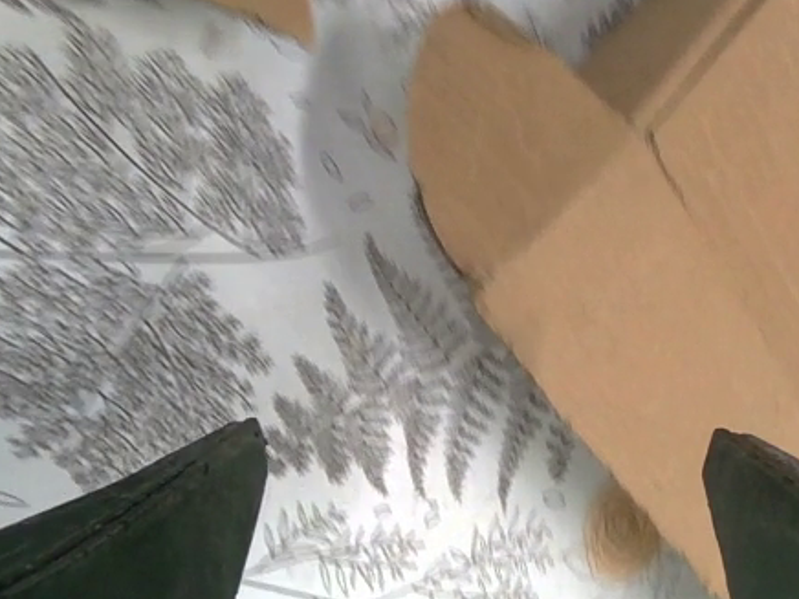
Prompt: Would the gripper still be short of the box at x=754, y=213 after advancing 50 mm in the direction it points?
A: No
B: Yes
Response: B

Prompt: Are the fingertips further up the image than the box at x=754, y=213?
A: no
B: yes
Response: A

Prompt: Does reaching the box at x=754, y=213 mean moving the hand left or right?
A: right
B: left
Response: A

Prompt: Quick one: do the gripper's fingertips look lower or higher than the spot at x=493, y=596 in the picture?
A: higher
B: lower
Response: A

